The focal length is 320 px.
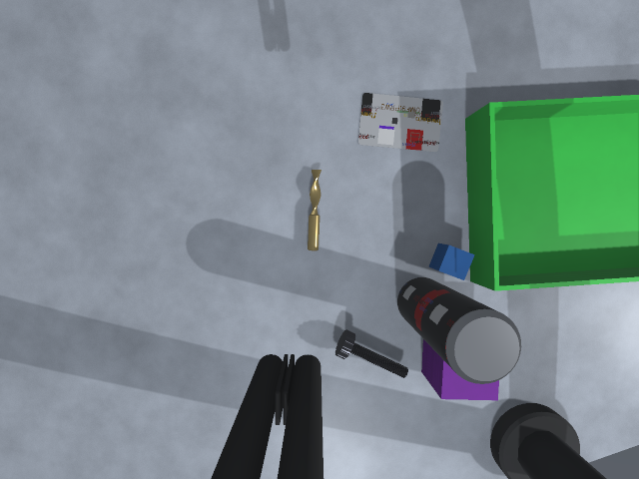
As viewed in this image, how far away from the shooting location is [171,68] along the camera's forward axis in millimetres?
331

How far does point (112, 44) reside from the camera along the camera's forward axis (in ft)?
1.077

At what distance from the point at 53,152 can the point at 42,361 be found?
0.223 meters

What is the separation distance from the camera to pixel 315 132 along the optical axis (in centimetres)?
33.9

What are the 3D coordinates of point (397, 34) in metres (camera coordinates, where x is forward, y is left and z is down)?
(0.335, -0.082, -0.214)

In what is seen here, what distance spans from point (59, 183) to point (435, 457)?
506mm

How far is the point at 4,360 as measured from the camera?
13.56 inches

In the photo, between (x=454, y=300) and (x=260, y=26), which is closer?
(x=454, y=300)

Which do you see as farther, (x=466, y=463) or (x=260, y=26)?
(x=466, y=463)

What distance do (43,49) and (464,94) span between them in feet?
1.432

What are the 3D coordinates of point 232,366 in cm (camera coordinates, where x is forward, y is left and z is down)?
(35.1, 9.5, 13.9)

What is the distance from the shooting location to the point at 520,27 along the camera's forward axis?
0.338 metres

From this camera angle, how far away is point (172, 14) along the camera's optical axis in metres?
0.328

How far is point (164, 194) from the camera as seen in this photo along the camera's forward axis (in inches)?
13.33

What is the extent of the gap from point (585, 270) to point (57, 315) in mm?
572

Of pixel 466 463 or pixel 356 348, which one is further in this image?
pixel 466 463

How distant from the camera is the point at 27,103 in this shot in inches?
12.97
